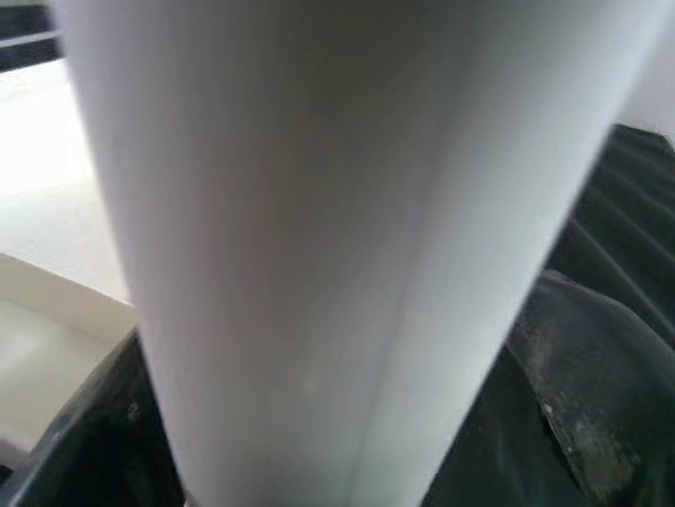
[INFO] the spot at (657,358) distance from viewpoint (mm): 58
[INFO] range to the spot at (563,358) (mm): 63
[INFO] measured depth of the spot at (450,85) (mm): 39
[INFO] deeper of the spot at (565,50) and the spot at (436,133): spot at (565,50)
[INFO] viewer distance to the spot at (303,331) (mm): 48
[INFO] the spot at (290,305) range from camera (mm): 47
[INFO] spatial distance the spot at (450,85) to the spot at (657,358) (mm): 49
